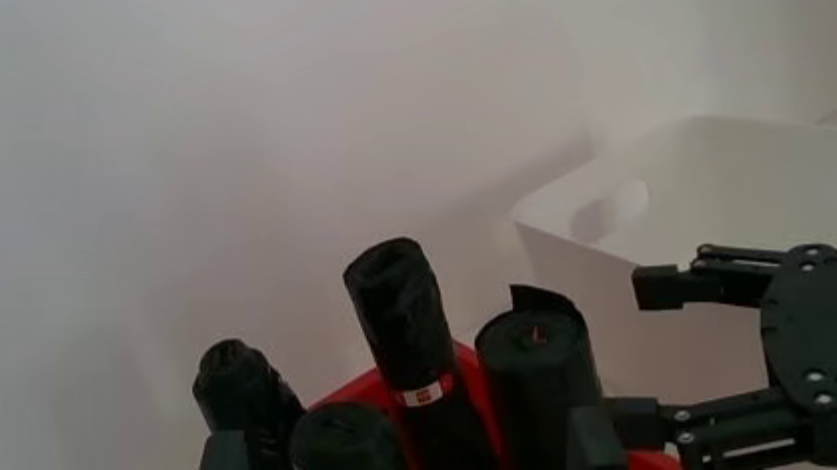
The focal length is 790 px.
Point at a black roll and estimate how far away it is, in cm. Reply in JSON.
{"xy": [393, 287], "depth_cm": 39.1}
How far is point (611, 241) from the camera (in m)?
0.591
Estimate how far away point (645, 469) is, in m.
0.359
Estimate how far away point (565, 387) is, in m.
0.295
